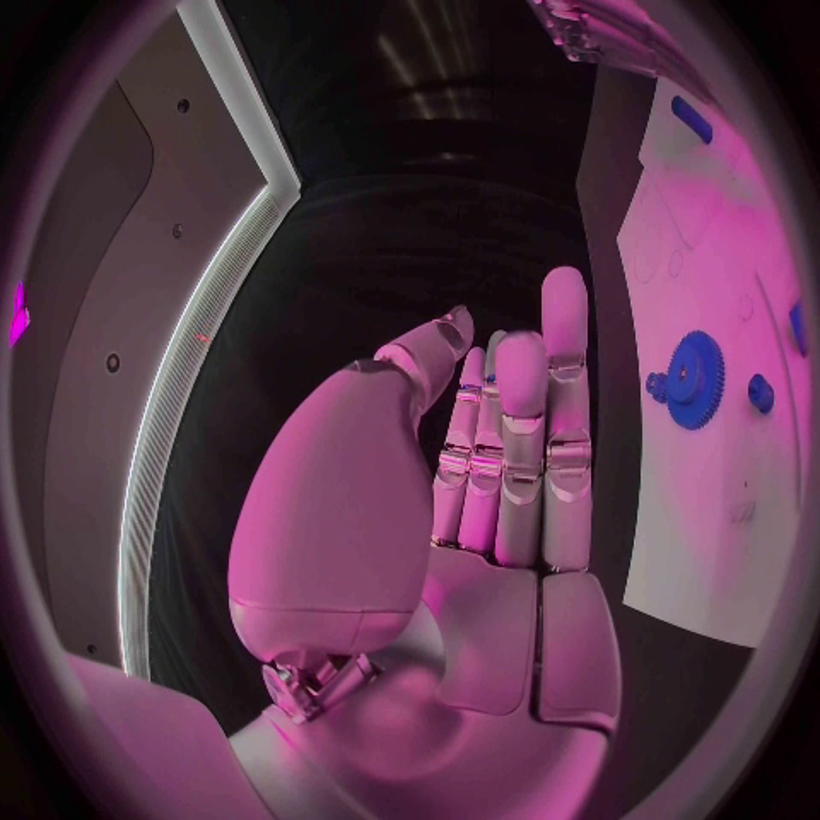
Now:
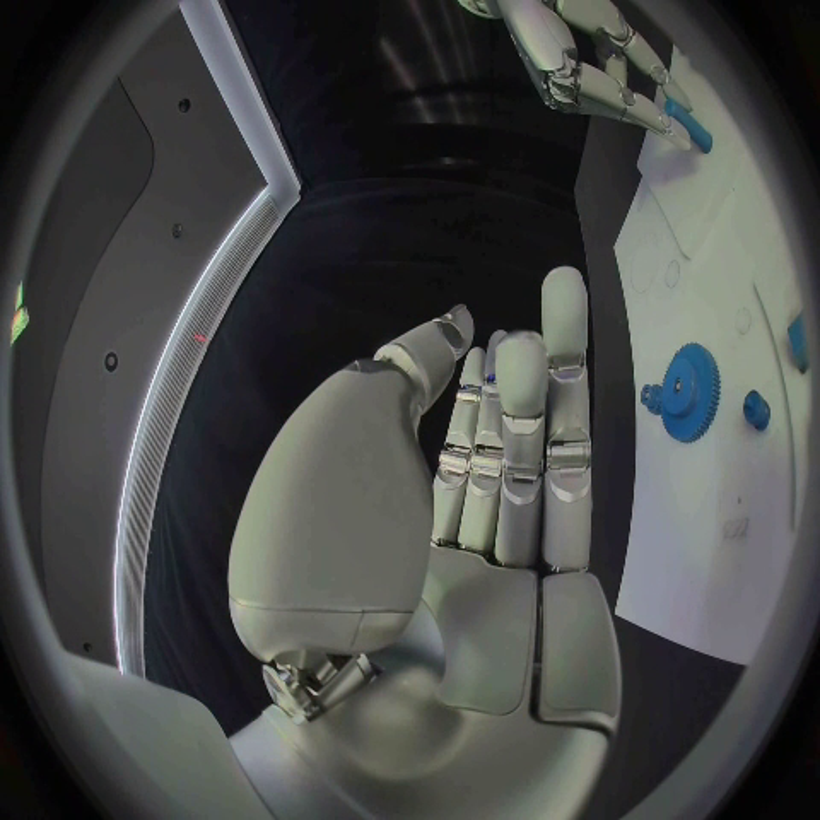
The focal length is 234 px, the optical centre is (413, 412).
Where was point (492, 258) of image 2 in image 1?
[494, 254]
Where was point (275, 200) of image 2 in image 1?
[275, 199]
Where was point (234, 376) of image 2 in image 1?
[236, 376]
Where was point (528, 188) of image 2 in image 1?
[528, 184]
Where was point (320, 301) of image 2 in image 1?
[321, 299]
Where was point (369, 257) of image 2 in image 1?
[370, 254]
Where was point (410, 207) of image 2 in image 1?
[411, 204]
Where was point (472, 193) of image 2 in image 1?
[472, 189]
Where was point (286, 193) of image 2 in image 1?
[286, 192]
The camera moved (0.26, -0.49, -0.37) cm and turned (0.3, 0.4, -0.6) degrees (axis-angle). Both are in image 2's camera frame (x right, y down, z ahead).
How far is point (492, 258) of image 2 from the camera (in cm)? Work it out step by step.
In image 1: (494, 254)
Lens distortion: too large to triangulate
Depth by eye: about 70.7 cm
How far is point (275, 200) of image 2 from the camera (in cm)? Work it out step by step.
In image 1: (275, 199)
Lens distortion: too large to triangulate
Depth by eye: about 95.5 cm
